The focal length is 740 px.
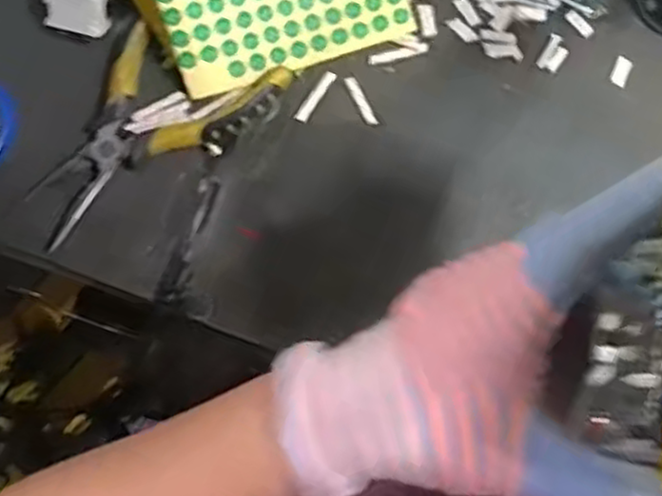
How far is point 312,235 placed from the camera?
39.1 cm

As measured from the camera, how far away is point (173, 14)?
1.243ft

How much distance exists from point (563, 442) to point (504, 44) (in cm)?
23.6

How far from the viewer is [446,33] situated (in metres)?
0.41

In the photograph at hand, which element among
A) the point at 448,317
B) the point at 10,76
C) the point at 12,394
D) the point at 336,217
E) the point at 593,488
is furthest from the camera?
the point at 12,394

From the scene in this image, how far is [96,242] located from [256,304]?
3.62 inches

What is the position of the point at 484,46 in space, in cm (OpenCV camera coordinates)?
(8.7, -11.4, 40.1)

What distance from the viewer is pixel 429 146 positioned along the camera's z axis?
392 millimetres

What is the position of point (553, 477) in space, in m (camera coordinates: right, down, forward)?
(0.071, 0.072, 0.245)

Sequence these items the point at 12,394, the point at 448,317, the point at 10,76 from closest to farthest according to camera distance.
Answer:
the point at 448,317
the point at 10,76
the point at 12,394

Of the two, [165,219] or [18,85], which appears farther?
[18,85]

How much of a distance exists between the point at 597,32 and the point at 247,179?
0.21m

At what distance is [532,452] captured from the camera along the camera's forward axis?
246 millimetres

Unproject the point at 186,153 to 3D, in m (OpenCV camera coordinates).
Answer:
(-0.078, -0.053, 0.405)

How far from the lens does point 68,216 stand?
39.4 cm

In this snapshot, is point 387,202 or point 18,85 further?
point 18,85

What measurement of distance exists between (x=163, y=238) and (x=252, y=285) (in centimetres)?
5.4

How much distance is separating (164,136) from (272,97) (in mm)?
61

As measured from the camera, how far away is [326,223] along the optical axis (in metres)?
0.39

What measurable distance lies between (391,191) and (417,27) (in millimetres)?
96

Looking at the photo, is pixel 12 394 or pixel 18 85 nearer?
pixel 18 85

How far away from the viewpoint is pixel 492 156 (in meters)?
0.39

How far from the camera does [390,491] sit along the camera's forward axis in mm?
481
